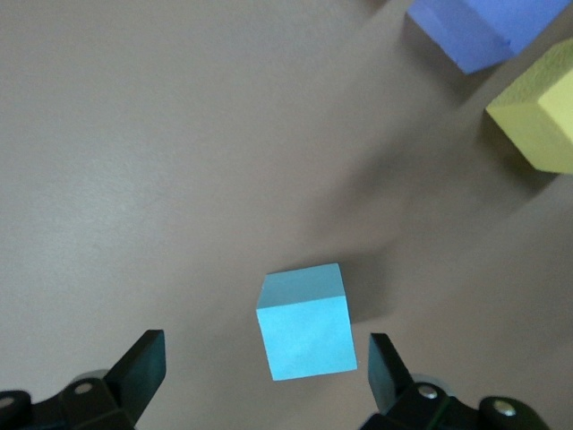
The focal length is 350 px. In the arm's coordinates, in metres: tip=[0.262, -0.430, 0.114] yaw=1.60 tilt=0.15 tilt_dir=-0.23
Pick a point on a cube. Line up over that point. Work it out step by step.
Cube: at (532, 111)
Spot straight below the gripper: (282, 259)
Error right in the picture ~ 0.155 m
Error up in the picture ~ 0.112 m
Picture right, in the arm's axes = (cos(yaw), sin(yaw)) = (cos(1.60), sin(1.60)) = (-0.029, 1.000)
Picture up, in the arm's axes = (-sin(yaw), cos(yaw)) = (-1.000, -0.029)
Move = error right * picture right + error up * picture up = 0.155 * (-0.029, 1.000) + 0.112 * (-1.000, -0.029) = (-0.116, 0.152) m
Goal = tip + move = (0.262, -0.430) + (-0.116, 0.152) = (0.146, -0.278) m
Distance to move = sqrt((-0.116)**2 + 0.152**2) = 0.191 m
Already lined up (within 0.02 m)? 0.191 >= 0.02, so no
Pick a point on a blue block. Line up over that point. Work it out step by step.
Blue block: at (303, 317)
Spot straight below the gripper: (282, 259)
Error right in the picture ~ 0.017 m
Error up in the picture ~ -0.021 m
Picture right, in the arm's axes = (cos(yaw), sin(yaw)) = (cos(1.60), sin(1.60)) = (-0.029, 1.000)
Picture up, in the arm's axes = (-sin(yaw), cos(yaw)) = (-1.000, -0.029)
Move = error right * picture right + error up * picture up = 0.017 * (-0.029, 1.000) + (-0.021) * (-1.000, -0.029) = (0.021, 0.018) m
Goal = tip + move = (0.262, -0.430) + (0.021, 0.018) = (0.283, -0.412) m
Distance to move = sqrt(0.021**2 + 0.018**2) = 0.028 m
Already lined up (within 0.02 m)? 0.028 >= 0.02, so no
